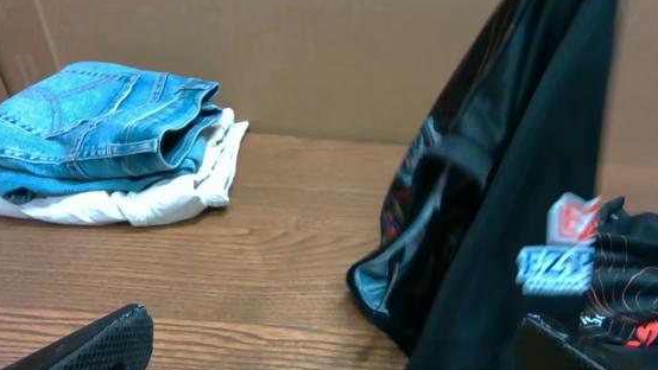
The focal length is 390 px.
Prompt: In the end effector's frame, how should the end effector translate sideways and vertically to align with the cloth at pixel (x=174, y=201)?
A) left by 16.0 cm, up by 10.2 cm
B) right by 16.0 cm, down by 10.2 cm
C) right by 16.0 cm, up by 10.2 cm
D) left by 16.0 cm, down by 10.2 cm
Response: D

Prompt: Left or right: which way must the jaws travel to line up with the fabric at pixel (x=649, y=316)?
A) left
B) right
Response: B

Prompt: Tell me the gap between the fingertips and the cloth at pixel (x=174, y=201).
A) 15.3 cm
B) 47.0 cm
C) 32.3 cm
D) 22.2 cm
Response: C

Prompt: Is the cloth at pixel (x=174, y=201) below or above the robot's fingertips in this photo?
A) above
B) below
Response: A

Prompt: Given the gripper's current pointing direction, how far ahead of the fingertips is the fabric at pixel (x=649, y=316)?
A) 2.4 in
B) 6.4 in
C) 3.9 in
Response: B

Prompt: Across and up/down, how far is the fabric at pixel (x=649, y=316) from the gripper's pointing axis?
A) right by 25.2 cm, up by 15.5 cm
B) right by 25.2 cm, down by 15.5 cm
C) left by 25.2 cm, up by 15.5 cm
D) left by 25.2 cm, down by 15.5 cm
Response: B

